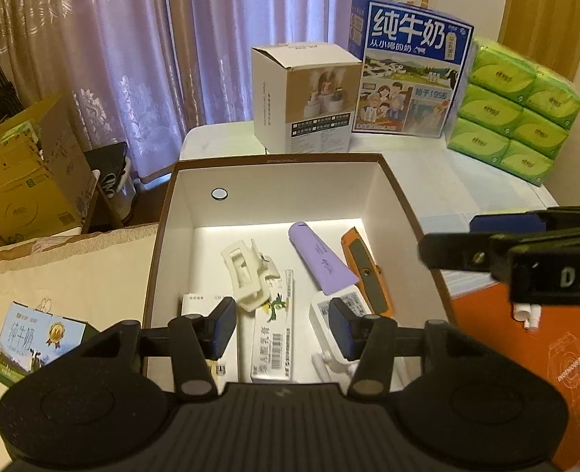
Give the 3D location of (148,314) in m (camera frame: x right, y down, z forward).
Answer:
(-0.111, 0.062, 0.206)

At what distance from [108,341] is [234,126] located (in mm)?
567

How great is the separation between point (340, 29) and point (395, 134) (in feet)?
3.079

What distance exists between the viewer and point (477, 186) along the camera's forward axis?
1.621 ft

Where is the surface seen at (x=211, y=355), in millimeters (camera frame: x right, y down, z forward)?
(-29, 45, 100)

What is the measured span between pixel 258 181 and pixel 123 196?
122.2 centimetres

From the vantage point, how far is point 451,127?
534mm

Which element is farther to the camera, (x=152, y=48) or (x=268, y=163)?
(x=152, y=48)

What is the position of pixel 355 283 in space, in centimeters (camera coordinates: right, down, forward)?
(7.4, 5.3, 32.3)

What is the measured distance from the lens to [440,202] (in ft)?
1.508

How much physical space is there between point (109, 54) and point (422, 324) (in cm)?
152.9

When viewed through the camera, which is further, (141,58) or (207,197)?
(141,58)

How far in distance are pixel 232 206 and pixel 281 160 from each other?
94 mm

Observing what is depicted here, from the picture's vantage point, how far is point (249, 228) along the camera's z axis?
0.408 metres

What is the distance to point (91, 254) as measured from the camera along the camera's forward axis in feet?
2.298

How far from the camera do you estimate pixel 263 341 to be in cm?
28.4

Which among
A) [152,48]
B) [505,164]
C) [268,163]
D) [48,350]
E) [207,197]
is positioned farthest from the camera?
[152,48]

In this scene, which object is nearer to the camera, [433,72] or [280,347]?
[280,347]

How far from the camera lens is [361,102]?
52.1cm

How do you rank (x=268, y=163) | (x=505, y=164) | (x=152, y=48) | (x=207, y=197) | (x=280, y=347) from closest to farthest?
(x=280, y=347), (x=268, y=163), (x=207, y=197), (x=505, y=164), (x=152, y=48)

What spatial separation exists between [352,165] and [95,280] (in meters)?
0.699

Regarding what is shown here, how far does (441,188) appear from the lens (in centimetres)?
48.3

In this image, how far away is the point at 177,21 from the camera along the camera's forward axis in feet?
2.972
